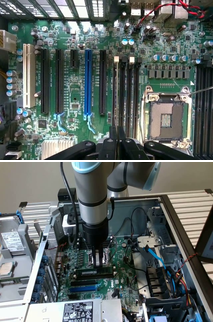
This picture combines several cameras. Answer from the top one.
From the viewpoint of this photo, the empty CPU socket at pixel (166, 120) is 0.195 metres away.
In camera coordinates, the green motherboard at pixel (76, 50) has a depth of 0.185 metres.
